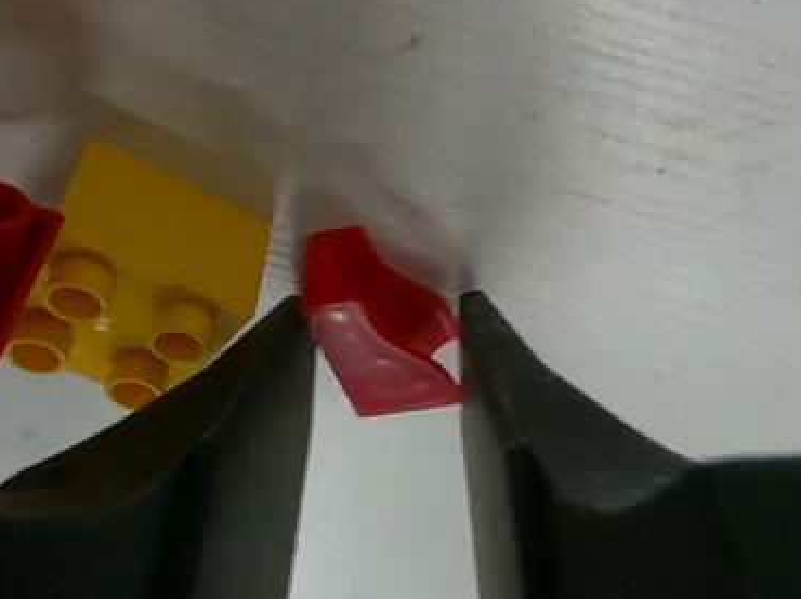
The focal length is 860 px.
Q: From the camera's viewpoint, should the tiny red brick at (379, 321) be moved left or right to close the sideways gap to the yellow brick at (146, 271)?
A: left
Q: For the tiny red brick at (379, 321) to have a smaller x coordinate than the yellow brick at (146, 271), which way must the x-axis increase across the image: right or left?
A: left
